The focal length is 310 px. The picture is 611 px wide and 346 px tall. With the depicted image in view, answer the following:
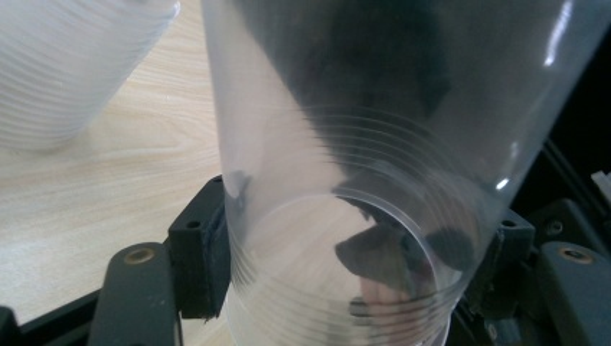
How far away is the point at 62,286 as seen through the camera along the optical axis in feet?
0.437

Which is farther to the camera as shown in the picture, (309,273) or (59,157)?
(59,157)

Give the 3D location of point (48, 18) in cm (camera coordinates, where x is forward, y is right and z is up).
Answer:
(11.0, -9.1, 5.5)

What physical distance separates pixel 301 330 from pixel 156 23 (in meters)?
0.137

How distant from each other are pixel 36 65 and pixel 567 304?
17.7 centimetres

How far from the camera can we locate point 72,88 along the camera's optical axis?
0.138 meters

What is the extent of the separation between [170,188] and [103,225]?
0.181ft

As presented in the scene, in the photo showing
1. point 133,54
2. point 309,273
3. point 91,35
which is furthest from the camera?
point 133,54

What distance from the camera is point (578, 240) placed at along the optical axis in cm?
14.6

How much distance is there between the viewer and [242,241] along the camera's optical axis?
0.074 m

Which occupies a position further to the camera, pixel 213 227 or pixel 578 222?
pixel 578 222

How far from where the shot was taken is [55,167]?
15.8 centimetres

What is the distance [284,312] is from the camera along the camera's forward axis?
74mm

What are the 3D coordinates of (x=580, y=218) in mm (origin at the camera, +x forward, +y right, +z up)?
(148, 130, -21)

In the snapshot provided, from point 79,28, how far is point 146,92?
0.135 m

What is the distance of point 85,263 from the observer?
14.5 cm

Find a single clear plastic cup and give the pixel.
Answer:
(346,201)

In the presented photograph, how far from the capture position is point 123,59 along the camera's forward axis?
0.465 ft
